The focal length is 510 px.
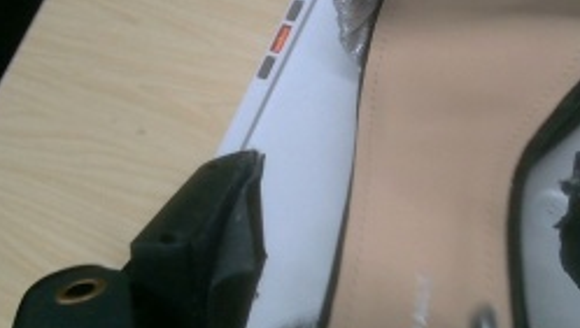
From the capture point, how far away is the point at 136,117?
45.1 centimetres

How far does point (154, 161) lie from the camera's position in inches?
17.03

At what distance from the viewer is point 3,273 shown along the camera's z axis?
1.556 ft

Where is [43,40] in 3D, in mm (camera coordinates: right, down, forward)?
(-232, -118, 518)

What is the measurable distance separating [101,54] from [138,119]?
8.2 centimetres

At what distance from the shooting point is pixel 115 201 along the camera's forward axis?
441 mm

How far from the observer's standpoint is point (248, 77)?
0.41m

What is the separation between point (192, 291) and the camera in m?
0.07

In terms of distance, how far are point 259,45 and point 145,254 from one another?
35.8 centimetres

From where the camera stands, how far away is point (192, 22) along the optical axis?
0.45 m

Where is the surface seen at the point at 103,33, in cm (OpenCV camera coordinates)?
(-16.7, -12.0, 48.8)

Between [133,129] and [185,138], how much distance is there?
0.05 meters

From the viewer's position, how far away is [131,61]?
1.532 feet

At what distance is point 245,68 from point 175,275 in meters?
0.35

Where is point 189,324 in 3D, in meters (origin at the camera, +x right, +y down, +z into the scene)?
(-0.014, 0.023, 0.076)

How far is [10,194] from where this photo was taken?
49.1 cm

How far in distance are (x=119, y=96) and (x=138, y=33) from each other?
5.9 cm
